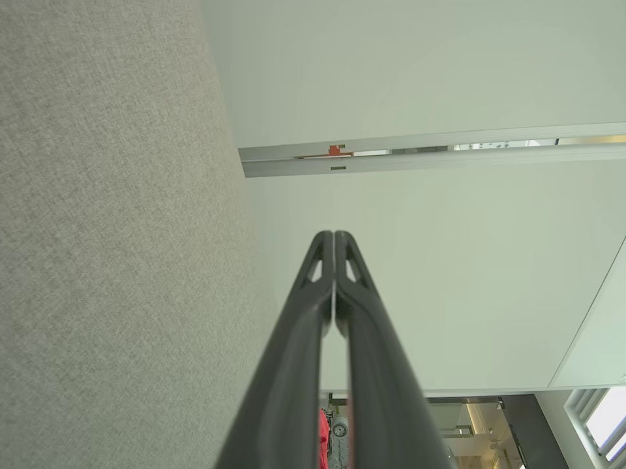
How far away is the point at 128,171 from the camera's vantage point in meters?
0.210

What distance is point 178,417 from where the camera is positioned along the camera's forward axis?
25.8 cm

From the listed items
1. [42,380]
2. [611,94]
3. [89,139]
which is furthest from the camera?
[611,94]

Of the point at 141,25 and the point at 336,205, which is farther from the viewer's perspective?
the point at 336,205

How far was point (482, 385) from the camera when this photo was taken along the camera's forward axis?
1185 millimetres

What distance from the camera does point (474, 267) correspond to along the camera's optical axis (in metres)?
0.882

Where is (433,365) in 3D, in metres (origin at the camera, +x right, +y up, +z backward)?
(0.437, -0.474, -1.147)

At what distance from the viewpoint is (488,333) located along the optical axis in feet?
3.377

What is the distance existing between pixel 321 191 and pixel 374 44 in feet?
1.123

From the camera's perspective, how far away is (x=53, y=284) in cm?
16.0

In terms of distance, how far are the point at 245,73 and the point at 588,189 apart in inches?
32.95

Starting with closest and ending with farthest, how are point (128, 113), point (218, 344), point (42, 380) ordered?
point (42, 380), point (128, 113), point (218, 344)

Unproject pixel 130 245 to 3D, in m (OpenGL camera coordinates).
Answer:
(-0.121, -0.007, -0.210)

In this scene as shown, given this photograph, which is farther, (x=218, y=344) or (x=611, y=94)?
(x=611, y=94)

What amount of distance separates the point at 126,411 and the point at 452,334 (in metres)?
1.048

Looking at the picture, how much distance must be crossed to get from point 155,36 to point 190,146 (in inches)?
3.53

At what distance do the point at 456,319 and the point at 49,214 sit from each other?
1069mm

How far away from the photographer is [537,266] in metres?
0.862

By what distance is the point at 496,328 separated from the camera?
3.332 ft

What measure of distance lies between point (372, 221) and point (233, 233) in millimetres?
512

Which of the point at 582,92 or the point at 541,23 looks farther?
the point at 582,92

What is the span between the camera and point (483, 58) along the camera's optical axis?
0.592m

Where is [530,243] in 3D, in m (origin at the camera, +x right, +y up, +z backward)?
(0.579, -0.023, -0.822)
